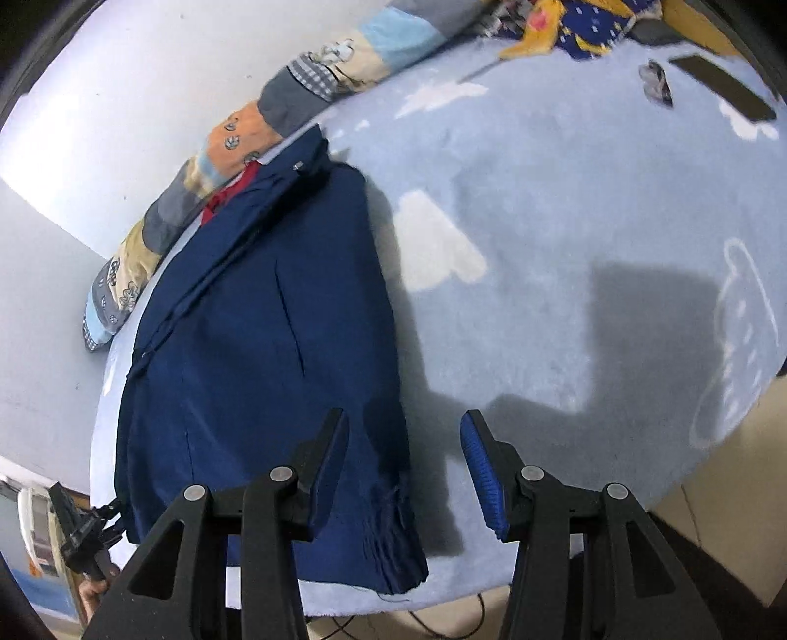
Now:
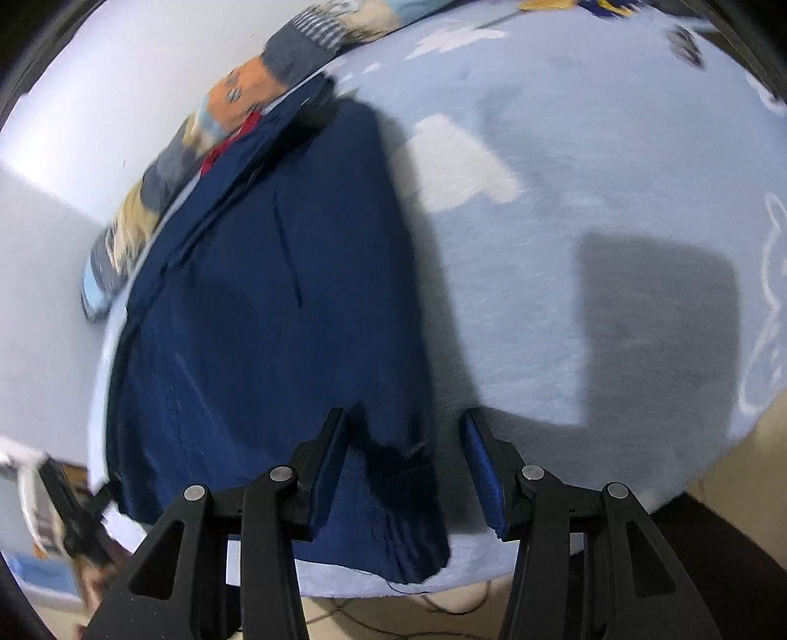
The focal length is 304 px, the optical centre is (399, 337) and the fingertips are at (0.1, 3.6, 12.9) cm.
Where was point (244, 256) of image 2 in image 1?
[249, 317]
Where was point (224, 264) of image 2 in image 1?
[228, 319]
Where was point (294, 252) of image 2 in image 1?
[294, 315]
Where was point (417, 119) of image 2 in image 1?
[401, 192]
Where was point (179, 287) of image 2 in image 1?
[187, 336]
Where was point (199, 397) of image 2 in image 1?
[206, 431]
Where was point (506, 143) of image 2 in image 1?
[478, 221]
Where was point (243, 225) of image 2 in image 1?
[246, 286]
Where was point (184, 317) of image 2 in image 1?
[192, 360]
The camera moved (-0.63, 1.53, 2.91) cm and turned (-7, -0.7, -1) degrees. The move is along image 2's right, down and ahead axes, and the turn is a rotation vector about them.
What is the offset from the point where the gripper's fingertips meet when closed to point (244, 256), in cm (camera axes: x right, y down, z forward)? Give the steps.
Same point in image 1: (249, 317)
Lens distortion: too large to triangulate
Depth by eye ~ 20.1 cm
Right of the camera ~ -11.7 cm
Down from the camera ~ -6.1 cm
Offset = (right, down, depth) - fingertips = (-11.7, -6.1, 20.1) - (0.1, 3.6, 12.9) = (-11.8, -9.7, 7.2) cm
Between the fingers? no
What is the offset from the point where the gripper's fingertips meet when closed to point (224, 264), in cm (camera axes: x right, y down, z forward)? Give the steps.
Same point in image 1: (228, 319)
Lens distortion: too large to triangulate
Depth by eye ~ 21.5 cm
Right of the camera ~ -14.5 cm
Down from the camera ~ -6.0 cm
Offset = (right, down, depth) - fingertips = (-14.5, -6.0, 21.5) - (0.1, 3.6, 12.9) = (-14.6, -9.6, 8.6) cm
Between the fingers? no
